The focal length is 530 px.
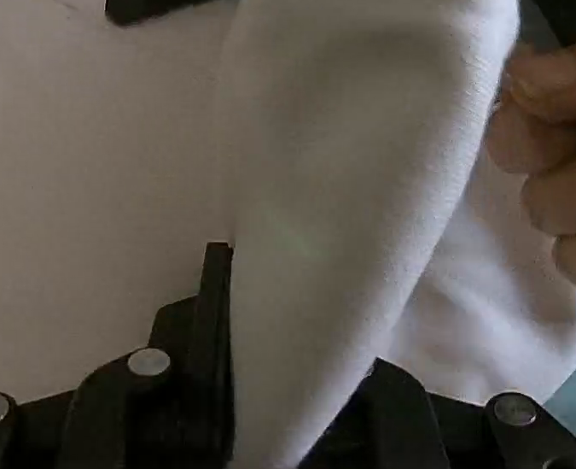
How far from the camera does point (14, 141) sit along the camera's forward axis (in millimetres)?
149

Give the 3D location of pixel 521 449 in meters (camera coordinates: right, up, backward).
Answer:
(0.033, -0.032, -0.066)

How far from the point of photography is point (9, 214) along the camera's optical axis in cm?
14.2

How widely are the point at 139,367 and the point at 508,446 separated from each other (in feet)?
0.189

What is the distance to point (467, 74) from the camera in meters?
0.061

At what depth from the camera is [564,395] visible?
0.174 meters

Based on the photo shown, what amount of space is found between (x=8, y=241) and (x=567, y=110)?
14.8 centimetres

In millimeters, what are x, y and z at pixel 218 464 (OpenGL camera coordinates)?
(-10, -36, -76)

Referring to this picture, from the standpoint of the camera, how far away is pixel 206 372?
0.081 m

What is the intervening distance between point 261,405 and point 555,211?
0.251 ft

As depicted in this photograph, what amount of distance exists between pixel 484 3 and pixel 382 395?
58 mm

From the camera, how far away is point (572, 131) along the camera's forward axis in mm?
103

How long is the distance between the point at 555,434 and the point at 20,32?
191 millimetres

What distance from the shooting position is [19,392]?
12.7 centimetres

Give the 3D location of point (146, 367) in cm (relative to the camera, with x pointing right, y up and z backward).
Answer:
(-2.2, -2.2, -8.2)

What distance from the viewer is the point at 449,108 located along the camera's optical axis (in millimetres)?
63

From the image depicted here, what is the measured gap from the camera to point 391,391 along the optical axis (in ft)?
0.262
